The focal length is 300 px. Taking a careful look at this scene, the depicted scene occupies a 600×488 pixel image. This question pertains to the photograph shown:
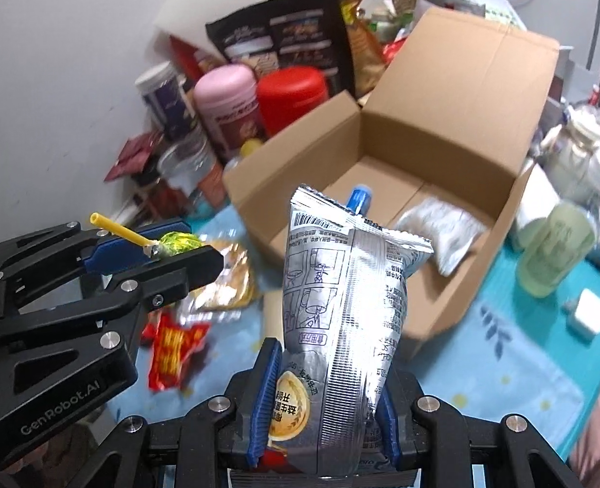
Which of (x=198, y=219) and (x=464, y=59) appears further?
(x=198, y=219)

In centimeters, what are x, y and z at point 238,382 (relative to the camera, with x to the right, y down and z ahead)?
(-2.0, 4.4, 8.7)

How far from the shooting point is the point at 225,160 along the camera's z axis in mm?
532

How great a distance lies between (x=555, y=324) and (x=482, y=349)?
11.2 cm

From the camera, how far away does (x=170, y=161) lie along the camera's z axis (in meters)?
0.41

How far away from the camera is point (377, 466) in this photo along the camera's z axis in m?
0.07

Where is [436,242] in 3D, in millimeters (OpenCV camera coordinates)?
(143, -4, 291)

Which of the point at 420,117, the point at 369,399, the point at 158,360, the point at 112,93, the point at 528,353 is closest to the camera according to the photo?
the point at 369,399

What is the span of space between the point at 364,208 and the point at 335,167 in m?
0.09

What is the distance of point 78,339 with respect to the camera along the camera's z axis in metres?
0.07

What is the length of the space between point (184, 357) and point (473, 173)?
41.1cm

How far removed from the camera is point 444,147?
1.097ft

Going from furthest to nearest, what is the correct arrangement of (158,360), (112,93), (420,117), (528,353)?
(112,93), (420,117), (158,360), (528,353)

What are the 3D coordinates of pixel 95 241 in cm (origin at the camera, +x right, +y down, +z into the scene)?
(-10.1, -0.4, 12.2)

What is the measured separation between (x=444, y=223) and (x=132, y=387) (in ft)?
1.42

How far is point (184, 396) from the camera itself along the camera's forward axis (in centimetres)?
30.1

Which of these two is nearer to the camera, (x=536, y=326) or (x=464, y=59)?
(x=536, y=326)

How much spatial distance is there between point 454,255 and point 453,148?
0.14 m

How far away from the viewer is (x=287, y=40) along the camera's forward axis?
0.39 m

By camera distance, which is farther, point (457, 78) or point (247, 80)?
point (247, 80)

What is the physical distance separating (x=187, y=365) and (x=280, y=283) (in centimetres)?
15.4

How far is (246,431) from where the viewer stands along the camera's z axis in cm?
6.5

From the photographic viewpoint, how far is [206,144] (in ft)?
1.31
